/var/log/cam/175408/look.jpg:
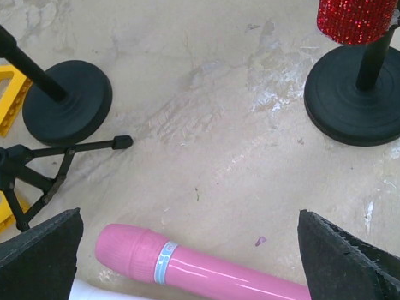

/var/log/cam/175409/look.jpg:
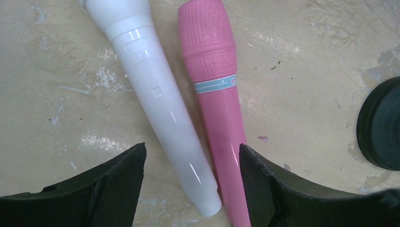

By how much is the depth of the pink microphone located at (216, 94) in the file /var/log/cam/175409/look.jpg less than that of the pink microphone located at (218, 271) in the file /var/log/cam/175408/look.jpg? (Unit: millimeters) 133 millimetres
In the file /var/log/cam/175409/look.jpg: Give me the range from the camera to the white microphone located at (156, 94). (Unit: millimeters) around 155 millimetres
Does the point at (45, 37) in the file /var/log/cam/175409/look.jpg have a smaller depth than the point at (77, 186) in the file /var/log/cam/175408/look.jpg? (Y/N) Y
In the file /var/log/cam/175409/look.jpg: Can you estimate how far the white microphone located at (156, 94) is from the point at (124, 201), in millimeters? around 78 millimetres
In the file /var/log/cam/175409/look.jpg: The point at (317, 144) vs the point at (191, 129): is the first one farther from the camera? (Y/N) Y
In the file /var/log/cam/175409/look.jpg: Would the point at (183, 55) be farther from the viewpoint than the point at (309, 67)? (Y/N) N
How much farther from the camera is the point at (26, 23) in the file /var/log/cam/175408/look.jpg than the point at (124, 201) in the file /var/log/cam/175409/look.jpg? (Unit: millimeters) 409 millimetres
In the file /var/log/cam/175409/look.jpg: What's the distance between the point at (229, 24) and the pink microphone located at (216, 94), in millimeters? around 56 millimetres
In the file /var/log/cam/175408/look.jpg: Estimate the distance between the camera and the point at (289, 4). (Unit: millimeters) around 423 millimetres
